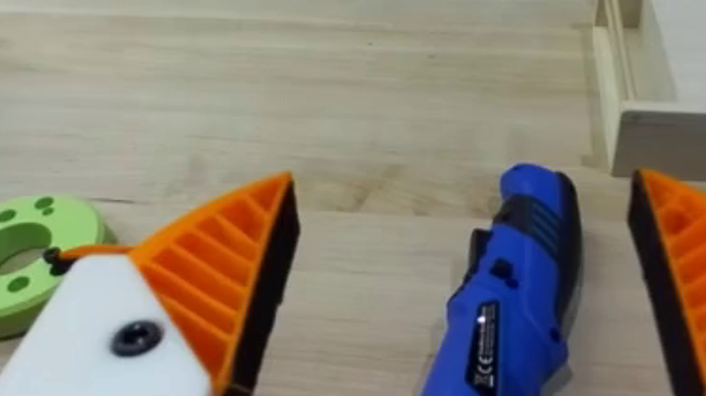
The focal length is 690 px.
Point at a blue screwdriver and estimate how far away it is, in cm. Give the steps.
Location: (503, 312)
Edges: (446, 317), (566, 347)
Span in the image = √((566 − 446)² + (347 − 317)²) = 124 px
Actual span ≈ 5.4 cm
Depth = focal length × actual span ÷ span in the image = 690 × 5.4 ÷ 124 = 30.0 cm
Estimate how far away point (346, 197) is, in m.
0.418
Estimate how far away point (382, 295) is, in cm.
35.9
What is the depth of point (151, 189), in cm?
42.4
